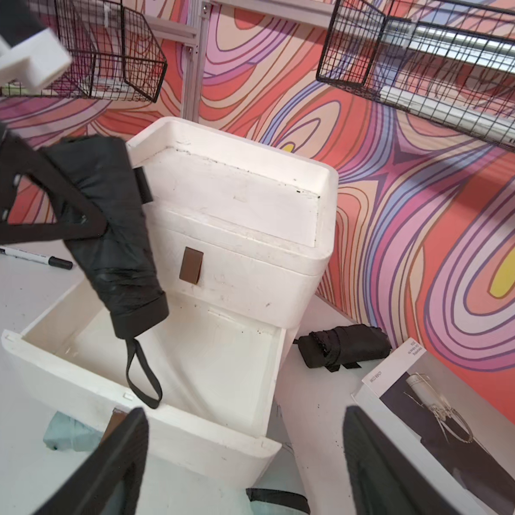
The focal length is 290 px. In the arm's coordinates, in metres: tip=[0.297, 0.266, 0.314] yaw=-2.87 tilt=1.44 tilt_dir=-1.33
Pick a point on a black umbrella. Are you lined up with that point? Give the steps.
Black umbrella: at (122, 267)
Where the gripper would land if it went straight down: below the picture
Error right in the picture ~ -0.094 m
Error up in the picture ~ 0.147 m
Picture right, in the arm's axes = (cos(yaw), sin(yaw)) = (cos(-2.87), sin(-2.87)) = (-0.963, -0.268)
Picture up, in the arm's axes = (-sin(yaw), cos(yaw)) = (0.268, -0.963)
Move = error right * picture right + error up * picture up = -0.094 * (-0.963, -0.268) + 0.147 * (0.268, -0.963) = (0.130, -0.116) m
New position = tip + move = (0.297, 0.266) + (0.130, -0.116) = (0.427, 0.150) m
Length of the move = sqrt(0.130**2 + (-0.116)**2) = 0.174 m
Lined up (within 0.02 m)? 0.174 >= 0.02, so no
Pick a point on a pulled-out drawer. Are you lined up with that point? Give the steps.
Pulled-out drawer: at (73, 379)
Where the gripper would land if it went straight down: below the picture
Error right in the picture ~ -0.124 m
Error up in the picture ~ 0.108 m
Picture right, in the arm's axes = (cos(yaw), sin(yaw)) = (cos(-2.87), sin(-2.87)) = (-0.963, -0.268)
Picture up, in the arm's axes = (-sin(yaw), cos(yaw)) = (0.268, -0.963)
Move = error right * picture right + error up * picture up = -0.124 * (-0.963, -0.268) + 0.108 * (0.268, -0.963) = (0.148, -0.071) m
New position = tip + move = (0.297, 0.266) + (0.148, -0.071) = (0.445, 0.195) m
Length of the move = sqrt(0.148**2 + (-0.071)**2) = 0.164 m
Lined up (within 0.02 m)? 0.164 >= 0.02, so no
